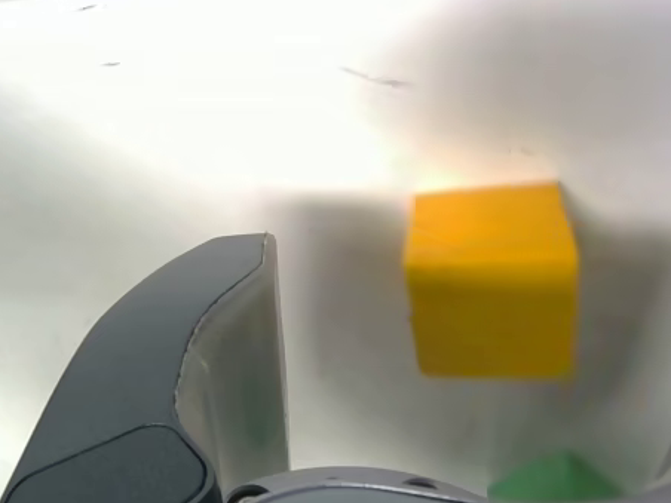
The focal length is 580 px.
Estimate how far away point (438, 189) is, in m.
0.174
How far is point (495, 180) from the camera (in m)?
0.168
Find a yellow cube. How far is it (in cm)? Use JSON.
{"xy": [492, 269], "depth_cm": 14.2}
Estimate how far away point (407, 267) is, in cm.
14.8
